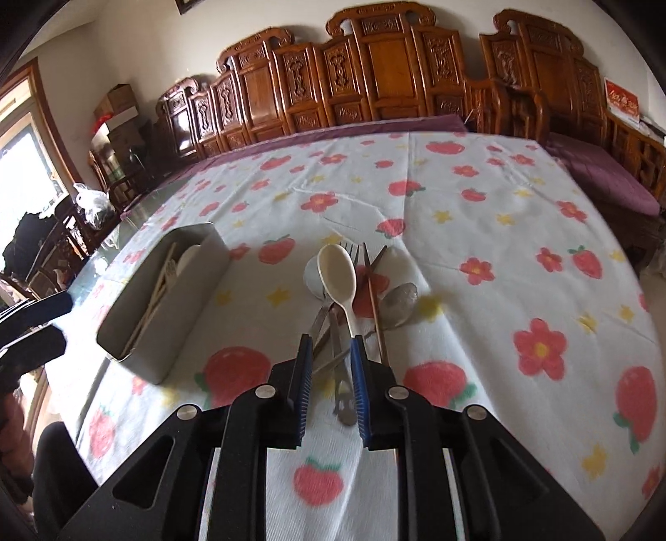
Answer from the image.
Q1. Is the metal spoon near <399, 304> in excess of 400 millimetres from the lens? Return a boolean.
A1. False

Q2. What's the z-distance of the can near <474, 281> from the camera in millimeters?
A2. No can in view.

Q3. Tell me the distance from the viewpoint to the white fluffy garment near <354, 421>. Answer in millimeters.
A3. Not visible.

